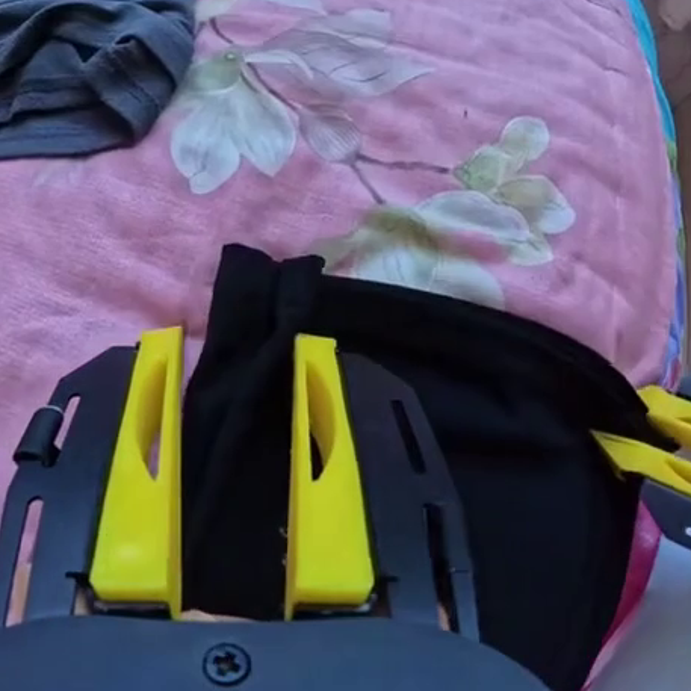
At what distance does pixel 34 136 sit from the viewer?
0.541ft

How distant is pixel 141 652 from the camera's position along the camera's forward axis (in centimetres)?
4.5

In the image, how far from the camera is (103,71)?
168 mm

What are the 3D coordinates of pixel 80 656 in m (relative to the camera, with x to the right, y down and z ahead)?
(-0.033, 0.043, 0.041)

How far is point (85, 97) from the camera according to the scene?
172 mm

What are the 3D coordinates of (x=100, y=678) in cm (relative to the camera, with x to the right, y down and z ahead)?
(-2.9, 4.5, 4.0)

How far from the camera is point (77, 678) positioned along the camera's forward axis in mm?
39

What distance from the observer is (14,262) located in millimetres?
147

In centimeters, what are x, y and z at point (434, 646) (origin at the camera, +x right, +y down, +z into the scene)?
(1.5, 4.3, 5.4)

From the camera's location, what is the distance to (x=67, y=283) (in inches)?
5.94

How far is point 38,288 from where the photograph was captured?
0.484ft

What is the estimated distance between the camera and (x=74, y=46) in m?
0.170
